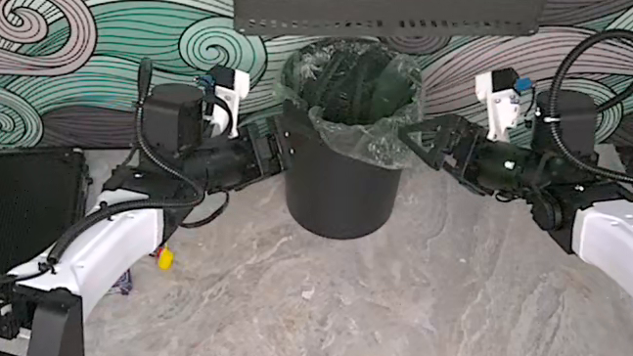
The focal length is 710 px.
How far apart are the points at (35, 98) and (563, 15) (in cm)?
85.2
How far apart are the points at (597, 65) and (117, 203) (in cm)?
85.6
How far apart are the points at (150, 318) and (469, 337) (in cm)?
45.6
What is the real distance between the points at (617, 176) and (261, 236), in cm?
54.9
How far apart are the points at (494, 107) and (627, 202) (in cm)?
21.3
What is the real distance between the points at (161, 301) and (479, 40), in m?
0.635
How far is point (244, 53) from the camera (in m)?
1.131
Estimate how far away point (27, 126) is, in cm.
124.2
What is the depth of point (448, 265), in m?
1.088
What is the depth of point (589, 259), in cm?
68.3
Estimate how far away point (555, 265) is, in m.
1.088
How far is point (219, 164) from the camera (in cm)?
81.6
